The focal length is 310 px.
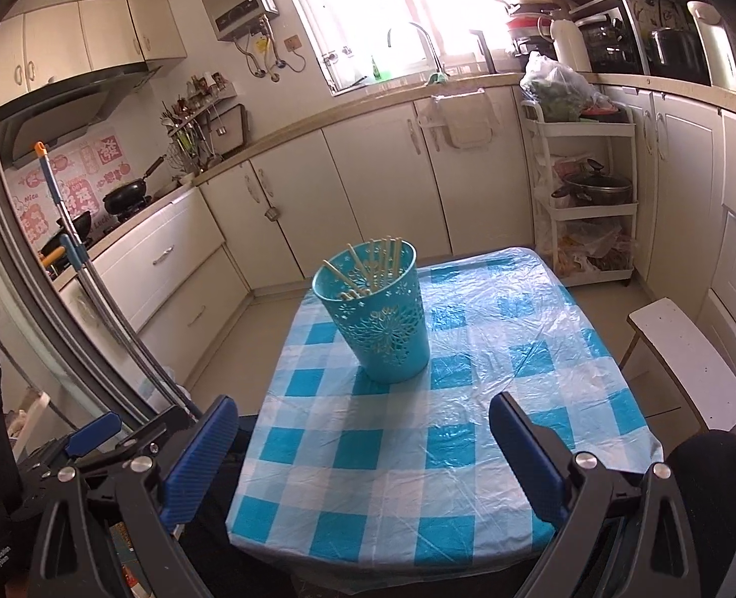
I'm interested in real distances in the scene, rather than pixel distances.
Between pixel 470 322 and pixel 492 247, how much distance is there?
89.8 centimetres

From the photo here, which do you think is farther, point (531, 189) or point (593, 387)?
point (531, 189)

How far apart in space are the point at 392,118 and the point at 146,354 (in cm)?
107.7

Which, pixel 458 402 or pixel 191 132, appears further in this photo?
pixel 191 132

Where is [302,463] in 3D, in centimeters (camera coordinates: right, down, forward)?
(-8.1, 20.4, 34.1)

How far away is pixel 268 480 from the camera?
0.326 meters

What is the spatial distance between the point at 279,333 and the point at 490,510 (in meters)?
1.257

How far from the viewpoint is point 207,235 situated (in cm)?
136.8

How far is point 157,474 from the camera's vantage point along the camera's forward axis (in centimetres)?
6.1

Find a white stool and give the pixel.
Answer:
[687,362]

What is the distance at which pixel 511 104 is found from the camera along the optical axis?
0.857m

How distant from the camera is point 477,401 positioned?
1.124 feet

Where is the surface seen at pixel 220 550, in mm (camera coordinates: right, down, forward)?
(-178, 300, 248)

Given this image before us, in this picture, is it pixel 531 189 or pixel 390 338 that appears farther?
pixel 531 189

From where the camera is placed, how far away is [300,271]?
1.533 m

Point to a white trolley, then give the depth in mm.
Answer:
[586, 186], 752 mm

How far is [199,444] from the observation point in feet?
0.259

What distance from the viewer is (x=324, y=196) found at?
49.36 inches

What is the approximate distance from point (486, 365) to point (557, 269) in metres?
0.789
